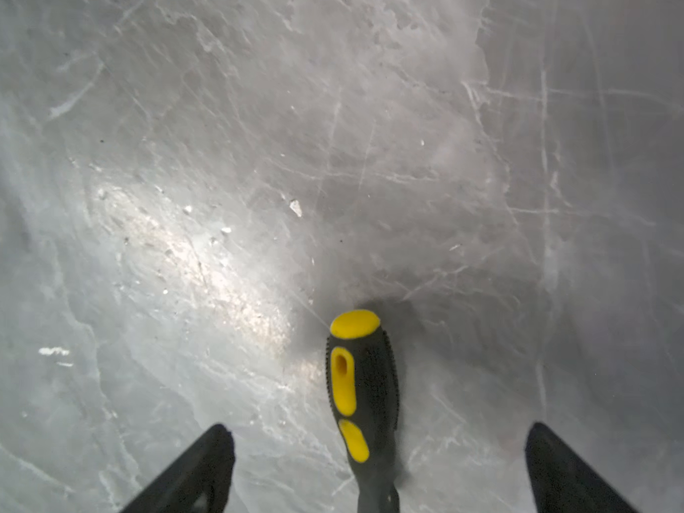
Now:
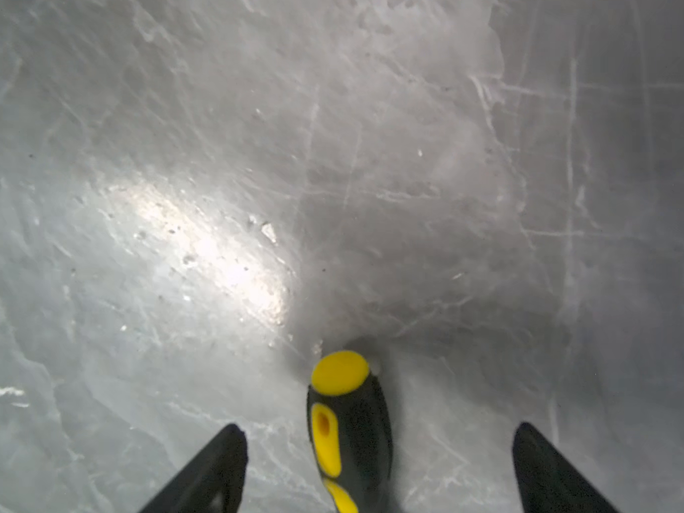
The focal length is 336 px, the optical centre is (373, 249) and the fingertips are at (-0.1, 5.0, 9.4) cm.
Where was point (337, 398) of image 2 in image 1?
[354, 340]
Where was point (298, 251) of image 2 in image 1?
[320, 224]
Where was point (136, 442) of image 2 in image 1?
[166, 401]
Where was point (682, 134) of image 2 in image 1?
[633, 130]
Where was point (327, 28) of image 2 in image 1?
[349, 44]
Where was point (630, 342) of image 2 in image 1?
[604, 308]
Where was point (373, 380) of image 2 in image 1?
[383, 333]
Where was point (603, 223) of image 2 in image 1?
[574, 203]
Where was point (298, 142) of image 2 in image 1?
[323, 132]
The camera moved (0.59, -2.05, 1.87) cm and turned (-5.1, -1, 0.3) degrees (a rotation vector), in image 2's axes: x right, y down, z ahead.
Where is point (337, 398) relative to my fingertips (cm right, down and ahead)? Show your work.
In image 1: (354, 340)
Lens distortion: small
Corrected for the turn = (354, 340) rotated by (5.1, 1, -0.3) degrees = (361, 309)
Disparity in y = 309 − 398 = -89 px
Pixels from centre = 309 − 249 = 60 px
Depth = (focal length × move down − pixels from centre × move ahead) / disparity = (336 × (-2.05) − 60 × 1.87) / (-89) = (-688.8 − 112.2) / (-89) = -801 / (-89) = 9.0 cm
Right of the camera ≈ -1.0 cm
Down from the camera ≈ 3.8 cm
From the fingertips = (right, down, depth) − fingertips = (-1.0, 3.8, 9.0) − (-0.1, 5.0, 9.4) = (-0.9, -1.2, -0.4) cm
Between the fingers? maybe
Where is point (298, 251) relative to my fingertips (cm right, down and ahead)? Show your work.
In image 1: (320, 224)
Lens distortion: small
Corrected for the turn = (320, 224) rotated by (5.1, 1, -0.3) degrees = (325, 194)
Disparity in y = 194 − 251 = -57 px
Pixels from centre = 194 − 249 = -55 px
Depth = (focal length × move down − pixels from centre × move ahead) / disparity = (336 × (-2.05) − (-55) × 1.87) / (-57) = (-688.8 − (-102.85)) / (-57) = -585.95 / (-57) = 10.3 cm
Right of the camera = (x − centre x) × depth / focal length = (298 − 373) × 10.3 / 336 = -2.3 cm
Down from the camera = (y − centre y) × depth / focal length = (251 − 249) × 10.3 / 336 = 0.1 cm
From the fingertips = (right, down, depth) − fingertips = (-2.3, 0.1, 10.3) − (-0.1, 5.0, 9.4) = (-2.2, -4.9, 0.9) cm
Between the fingers? no
